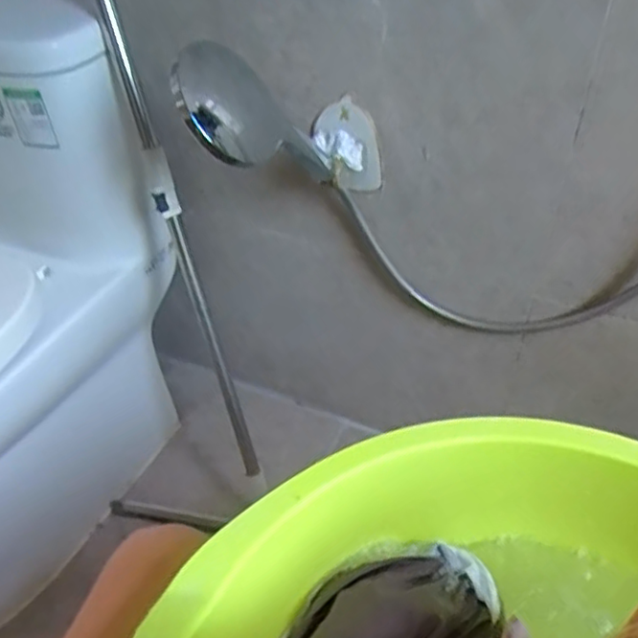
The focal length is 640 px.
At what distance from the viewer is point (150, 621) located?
1.172 feet

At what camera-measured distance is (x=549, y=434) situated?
0.452 meters

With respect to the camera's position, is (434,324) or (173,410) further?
(173,410)

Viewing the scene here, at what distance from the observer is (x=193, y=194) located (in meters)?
0.880

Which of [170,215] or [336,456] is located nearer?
[336,456]

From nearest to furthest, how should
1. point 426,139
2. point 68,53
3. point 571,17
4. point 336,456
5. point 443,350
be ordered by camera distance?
point 336,456, point 571,17, point 68,53, point 426,139, point 443,350

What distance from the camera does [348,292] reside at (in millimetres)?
918

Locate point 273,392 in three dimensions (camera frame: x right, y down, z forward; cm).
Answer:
(-7.7, 12.4, 107.9)

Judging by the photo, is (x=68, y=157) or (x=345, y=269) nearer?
(x=68, y=157)

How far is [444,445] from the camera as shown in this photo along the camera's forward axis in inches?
17.76

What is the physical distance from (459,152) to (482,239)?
0.366ft

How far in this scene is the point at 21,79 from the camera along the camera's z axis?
2.005 feet

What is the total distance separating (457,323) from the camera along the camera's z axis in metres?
0.837

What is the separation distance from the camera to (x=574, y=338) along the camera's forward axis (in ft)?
2.520

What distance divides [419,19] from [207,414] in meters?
0.690

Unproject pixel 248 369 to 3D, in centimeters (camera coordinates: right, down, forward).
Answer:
(-11.9, 8.5, 108.1)

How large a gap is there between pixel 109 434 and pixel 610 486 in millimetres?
691

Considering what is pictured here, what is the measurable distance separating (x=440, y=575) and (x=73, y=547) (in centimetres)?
65.5

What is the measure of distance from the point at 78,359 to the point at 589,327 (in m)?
0.615

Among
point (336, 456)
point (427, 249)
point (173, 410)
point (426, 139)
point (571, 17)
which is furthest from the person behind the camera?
point (173, 410)

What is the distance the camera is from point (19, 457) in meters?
0.760

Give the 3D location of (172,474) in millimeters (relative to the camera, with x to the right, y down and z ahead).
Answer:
(-238, 254, 1038)
